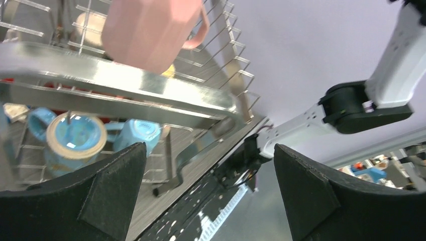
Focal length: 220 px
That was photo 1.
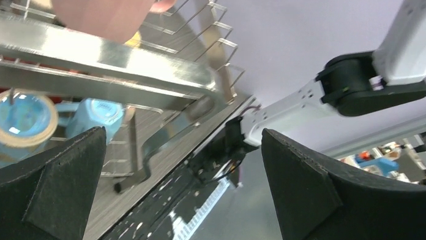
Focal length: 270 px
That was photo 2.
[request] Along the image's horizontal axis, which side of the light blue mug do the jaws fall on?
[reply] Right
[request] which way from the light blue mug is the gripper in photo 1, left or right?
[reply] Right
